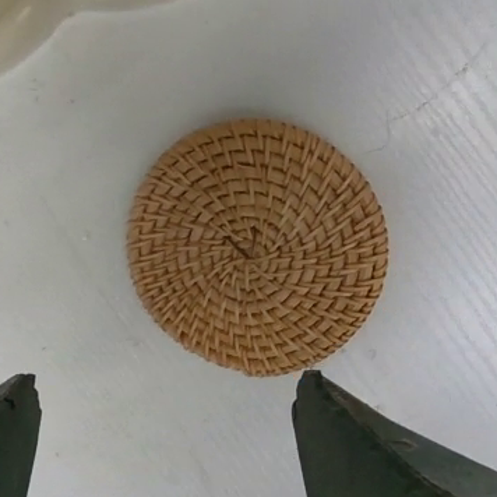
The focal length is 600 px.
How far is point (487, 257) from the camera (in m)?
0.211
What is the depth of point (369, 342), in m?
0.233
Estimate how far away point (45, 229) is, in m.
0.255
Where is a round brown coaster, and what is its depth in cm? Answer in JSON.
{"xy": [258, 236], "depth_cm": 23.0}
